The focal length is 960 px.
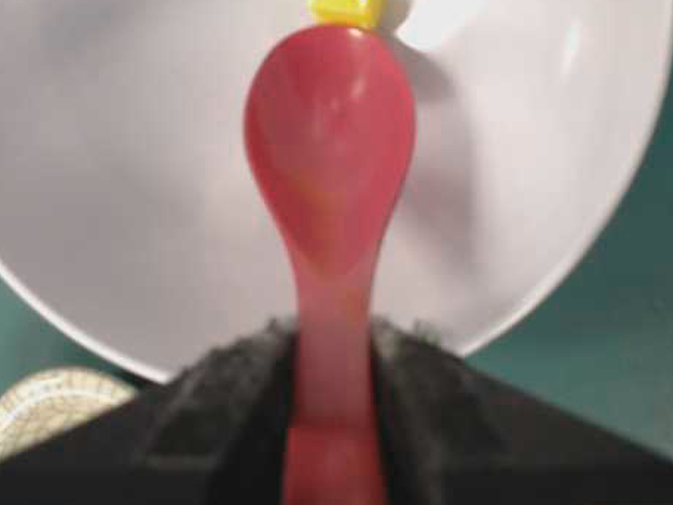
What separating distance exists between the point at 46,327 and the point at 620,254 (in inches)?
6.45

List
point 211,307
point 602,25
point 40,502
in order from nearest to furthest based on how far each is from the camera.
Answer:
point 40,502, point 602,25, point 211,307

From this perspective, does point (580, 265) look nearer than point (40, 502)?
No

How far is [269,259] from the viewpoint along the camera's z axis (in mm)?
227

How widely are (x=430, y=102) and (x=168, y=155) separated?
0.215 ft

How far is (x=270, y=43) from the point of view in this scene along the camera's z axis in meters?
0.242

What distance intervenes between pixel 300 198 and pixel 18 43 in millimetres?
88

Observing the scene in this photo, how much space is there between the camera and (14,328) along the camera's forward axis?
11.15 inches

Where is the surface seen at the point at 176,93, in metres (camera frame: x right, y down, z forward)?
(-0.040, -0.039, 0.241)

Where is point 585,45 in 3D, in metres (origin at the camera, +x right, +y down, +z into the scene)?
(0.052, -0.043, 0.201)

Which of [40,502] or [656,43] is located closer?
[40,502]

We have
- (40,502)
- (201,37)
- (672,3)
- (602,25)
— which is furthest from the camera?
(201,37)

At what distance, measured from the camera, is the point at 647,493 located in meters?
0.080

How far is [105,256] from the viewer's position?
0.218m

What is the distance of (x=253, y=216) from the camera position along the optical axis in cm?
23.5

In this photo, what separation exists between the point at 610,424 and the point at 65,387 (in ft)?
0.482

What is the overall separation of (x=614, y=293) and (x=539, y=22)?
0.254ft

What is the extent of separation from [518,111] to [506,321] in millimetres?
55

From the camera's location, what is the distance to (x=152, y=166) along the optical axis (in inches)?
9.29

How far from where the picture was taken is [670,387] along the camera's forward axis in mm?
255

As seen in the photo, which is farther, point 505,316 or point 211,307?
point 211,307

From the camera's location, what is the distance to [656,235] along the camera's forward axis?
24.8 cm

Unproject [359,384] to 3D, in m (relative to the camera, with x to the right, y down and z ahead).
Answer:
(0.004, 0.021, 0.155)
